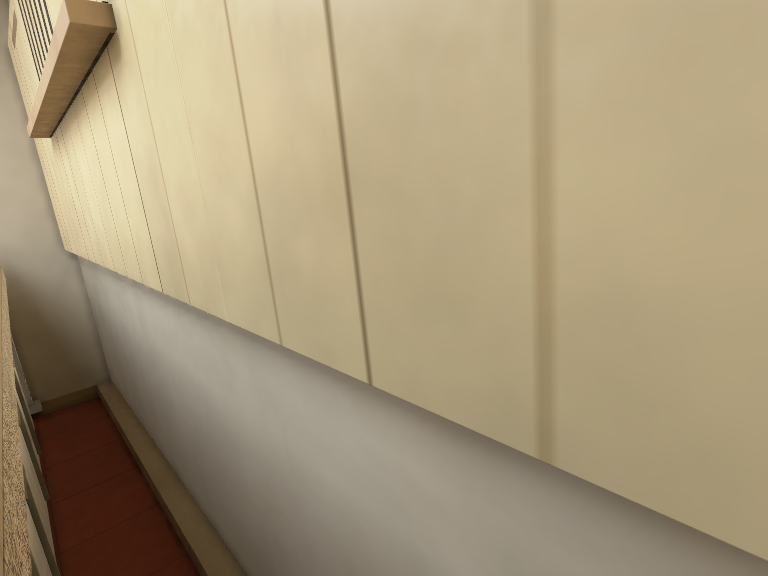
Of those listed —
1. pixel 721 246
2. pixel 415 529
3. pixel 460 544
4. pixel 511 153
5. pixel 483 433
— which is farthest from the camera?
pixel 415 529

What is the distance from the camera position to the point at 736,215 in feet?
0.592

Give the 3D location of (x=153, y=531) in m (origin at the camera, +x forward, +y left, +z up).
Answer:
(1.479, 0.799, -0.844)

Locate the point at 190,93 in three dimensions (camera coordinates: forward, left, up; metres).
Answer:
(0.580, 0.263, 0.265)

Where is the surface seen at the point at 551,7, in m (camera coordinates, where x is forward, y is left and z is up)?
(0.216, -0.085, 0.142)

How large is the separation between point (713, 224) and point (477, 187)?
0.414 feet

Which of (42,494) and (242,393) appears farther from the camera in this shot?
(42,494)

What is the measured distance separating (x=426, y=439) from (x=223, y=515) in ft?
3.455

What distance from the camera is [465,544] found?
444 mm

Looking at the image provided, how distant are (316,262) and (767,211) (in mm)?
349

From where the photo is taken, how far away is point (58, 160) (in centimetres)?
173.8

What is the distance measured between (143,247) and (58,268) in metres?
1.894

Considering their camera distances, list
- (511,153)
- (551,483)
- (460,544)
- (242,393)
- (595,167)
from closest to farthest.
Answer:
(595,167) < (511,153) < (551,483) < (460,544) < (242,393)

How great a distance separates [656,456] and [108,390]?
113.88 inches

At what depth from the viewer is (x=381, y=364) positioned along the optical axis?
1.298ft

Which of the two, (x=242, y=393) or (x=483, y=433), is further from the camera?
(x=242, y=393)

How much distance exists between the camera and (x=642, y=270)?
0.212 meters

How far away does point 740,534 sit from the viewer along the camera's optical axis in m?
0.207

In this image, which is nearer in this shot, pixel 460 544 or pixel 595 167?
pixel 595 167

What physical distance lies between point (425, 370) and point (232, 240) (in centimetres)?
36.6

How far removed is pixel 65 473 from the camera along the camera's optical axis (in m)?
1.861

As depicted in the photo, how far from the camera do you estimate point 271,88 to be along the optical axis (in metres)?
0.427

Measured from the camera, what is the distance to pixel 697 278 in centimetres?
19.6
